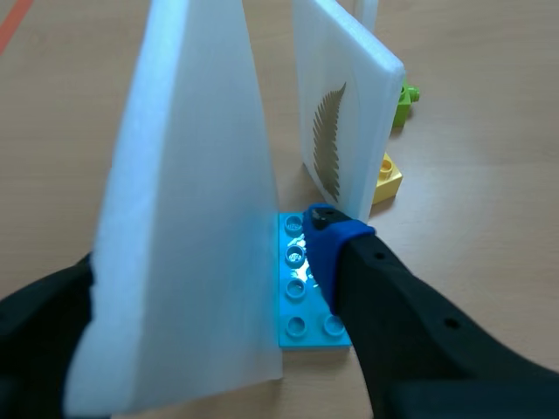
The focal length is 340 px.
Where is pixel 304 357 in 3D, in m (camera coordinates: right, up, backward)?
(0.010, -0.077, -0.176)

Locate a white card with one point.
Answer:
(191, 202)

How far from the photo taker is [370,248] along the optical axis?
9.0 cm

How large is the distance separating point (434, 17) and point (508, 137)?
0.131 metres

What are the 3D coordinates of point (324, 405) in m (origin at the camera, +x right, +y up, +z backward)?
(0.019, -0.096, -0.165)

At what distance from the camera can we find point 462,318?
0.209 ft

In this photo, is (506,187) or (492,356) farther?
(506,187)

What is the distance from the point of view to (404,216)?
7.70 inches

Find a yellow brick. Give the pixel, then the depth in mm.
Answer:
(389,180), 187 mm

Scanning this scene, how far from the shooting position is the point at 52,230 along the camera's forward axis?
0.716 feet

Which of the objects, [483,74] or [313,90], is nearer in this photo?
[313,90]

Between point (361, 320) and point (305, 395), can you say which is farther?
point (305, 395)

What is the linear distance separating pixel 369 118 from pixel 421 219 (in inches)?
4.14

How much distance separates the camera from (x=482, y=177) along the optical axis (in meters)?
0.201

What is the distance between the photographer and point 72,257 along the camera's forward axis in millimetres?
207

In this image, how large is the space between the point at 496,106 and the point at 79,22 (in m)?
0.373

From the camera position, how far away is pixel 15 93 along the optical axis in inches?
11.30

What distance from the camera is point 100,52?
301 mm

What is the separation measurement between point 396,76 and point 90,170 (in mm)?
223
